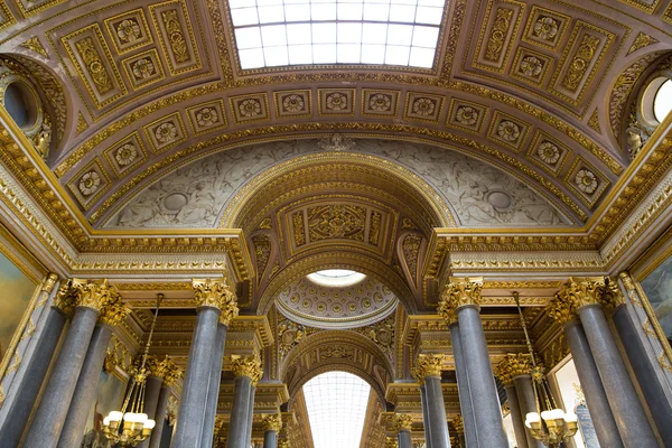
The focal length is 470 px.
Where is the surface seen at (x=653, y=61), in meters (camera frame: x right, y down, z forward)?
(6.09, -3.12, 8.91)

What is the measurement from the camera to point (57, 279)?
1009 centimetres

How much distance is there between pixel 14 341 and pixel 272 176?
6.61 metres

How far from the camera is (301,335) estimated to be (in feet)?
72.0

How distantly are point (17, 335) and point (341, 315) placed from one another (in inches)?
618

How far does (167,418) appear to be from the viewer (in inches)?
579

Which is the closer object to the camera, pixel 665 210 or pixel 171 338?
pixel 665 210

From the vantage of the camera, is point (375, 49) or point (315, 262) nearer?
point (375, 49)

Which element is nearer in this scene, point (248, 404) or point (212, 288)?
point (212, 288)

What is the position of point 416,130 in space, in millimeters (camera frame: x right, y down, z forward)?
(2213, -2584, 12852)

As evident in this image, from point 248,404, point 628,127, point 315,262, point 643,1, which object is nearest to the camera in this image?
point 643,1

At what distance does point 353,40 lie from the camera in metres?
11.2

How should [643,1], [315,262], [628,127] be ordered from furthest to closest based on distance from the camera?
1. [315,262]
2. [628,127]
3. [643,1]

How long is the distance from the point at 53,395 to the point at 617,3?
12.7 metres

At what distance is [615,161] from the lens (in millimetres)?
9945

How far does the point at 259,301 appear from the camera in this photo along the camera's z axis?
14992mm

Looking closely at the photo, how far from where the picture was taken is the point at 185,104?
11.6m

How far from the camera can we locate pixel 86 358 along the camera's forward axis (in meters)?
9.80

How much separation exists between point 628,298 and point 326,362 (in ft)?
58.4

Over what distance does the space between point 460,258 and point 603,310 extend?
3126 millimetres

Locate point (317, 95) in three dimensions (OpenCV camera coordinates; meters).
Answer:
(-0.48, -3.36, 12.20)

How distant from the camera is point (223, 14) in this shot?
32.6 ft

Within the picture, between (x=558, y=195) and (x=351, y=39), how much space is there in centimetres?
641
